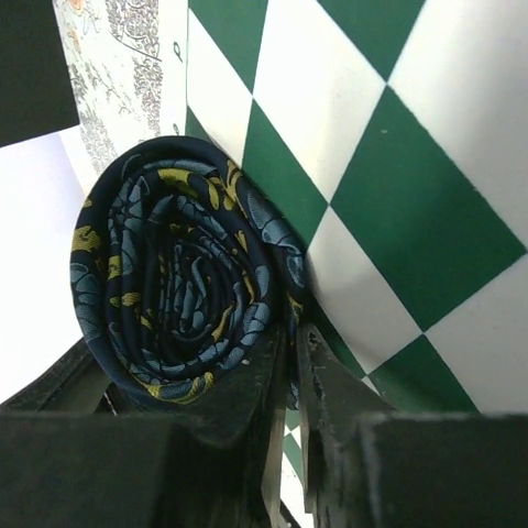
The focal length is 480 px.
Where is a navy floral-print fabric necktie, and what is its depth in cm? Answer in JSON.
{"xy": [188, 274], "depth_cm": 15.9}
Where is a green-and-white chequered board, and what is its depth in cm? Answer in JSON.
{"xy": [495, 147], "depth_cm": 7.0}
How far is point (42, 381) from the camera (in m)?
0.148
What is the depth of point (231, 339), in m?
0.142
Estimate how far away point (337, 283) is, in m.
0.129
